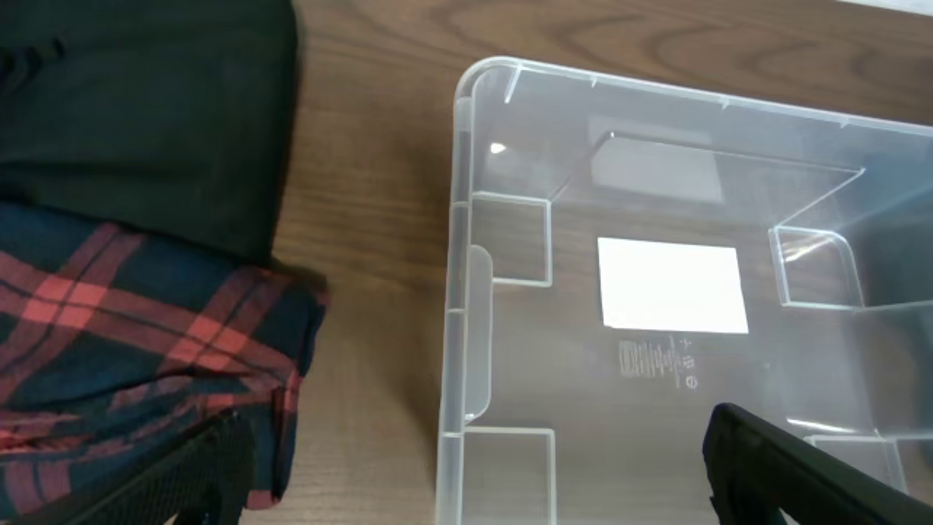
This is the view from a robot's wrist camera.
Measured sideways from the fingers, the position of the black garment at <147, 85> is 8.0 inches to the left.
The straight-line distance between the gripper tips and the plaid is 9.2 inches.
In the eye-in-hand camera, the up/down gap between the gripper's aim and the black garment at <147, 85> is 1.7 inches up.
